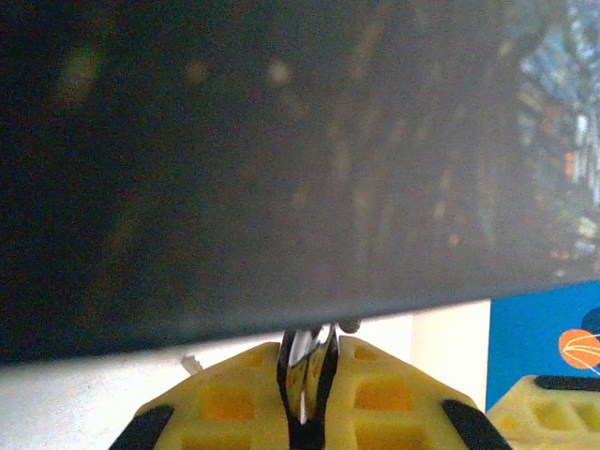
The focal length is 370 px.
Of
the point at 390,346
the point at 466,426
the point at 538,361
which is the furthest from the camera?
the point at 538,361

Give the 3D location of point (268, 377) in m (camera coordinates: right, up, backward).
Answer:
(-0.006, -0.030, -0.072)

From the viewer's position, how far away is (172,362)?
0.420 feet

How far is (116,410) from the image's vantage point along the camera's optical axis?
0.108m

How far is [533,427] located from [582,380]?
32 millimetres

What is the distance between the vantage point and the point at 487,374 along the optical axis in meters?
0.631

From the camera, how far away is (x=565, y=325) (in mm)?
601

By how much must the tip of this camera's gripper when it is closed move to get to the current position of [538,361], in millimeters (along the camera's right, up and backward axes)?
(394, -196, -513)

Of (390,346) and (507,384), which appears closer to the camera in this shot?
(390,346)

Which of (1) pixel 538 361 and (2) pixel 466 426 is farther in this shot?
(1) pixel 538 361

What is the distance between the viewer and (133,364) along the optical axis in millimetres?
113

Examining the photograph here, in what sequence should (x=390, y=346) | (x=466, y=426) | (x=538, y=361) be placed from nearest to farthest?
(x=466, y=426) → (x=390, y=346) → (x=538, y=361)

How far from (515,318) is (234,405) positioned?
69.2 cm

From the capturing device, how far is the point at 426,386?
6.8 cm

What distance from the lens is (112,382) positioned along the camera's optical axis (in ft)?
0.349

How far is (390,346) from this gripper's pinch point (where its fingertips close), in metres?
0.426

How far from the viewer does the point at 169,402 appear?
64 mm

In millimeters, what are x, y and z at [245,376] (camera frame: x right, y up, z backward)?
(-11, -30, -73)

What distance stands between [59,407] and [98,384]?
0.011 m

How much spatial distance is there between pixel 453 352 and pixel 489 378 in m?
0.069

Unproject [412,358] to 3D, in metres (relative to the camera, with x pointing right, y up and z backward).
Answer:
(0.208, -0.252, -0.681)

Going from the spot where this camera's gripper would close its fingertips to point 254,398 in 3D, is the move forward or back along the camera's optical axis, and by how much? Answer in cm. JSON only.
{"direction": "back", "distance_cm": 2.6}

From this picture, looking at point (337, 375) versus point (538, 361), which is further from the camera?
point (538, 361)

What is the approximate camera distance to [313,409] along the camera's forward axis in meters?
0.065

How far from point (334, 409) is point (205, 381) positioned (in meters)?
0.026

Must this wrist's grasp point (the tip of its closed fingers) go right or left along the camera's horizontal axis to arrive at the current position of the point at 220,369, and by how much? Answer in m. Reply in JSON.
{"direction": "left", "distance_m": 0.018}
